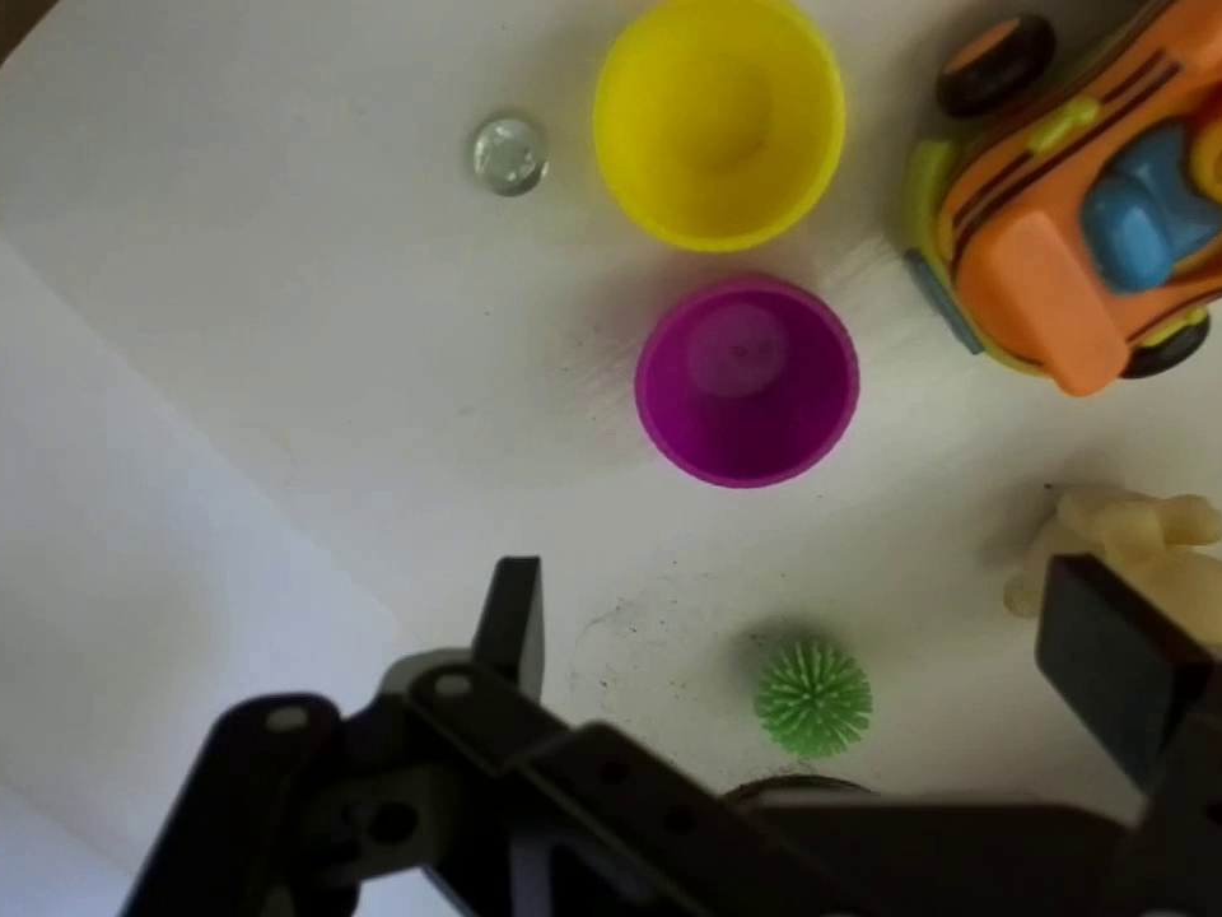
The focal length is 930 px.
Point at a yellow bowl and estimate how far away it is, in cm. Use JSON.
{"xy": [719, 124], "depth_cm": 25.3}
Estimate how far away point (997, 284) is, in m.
0.216
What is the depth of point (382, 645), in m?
0.321
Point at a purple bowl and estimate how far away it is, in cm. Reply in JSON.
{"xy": [747, 383], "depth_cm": 29.1}
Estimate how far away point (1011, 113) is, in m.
0.239
